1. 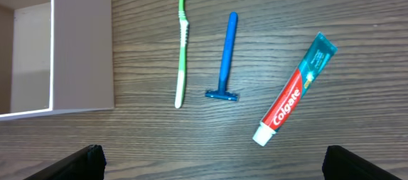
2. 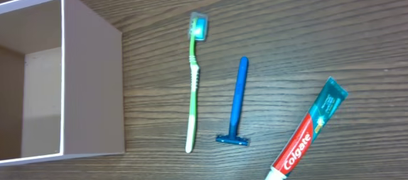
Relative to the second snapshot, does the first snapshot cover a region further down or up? down
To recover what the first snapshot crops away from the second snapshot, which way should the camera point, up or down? up
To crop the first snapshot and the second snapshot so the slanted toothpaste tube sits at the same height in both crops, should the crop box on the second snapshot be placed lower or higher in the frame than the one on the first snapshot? lower
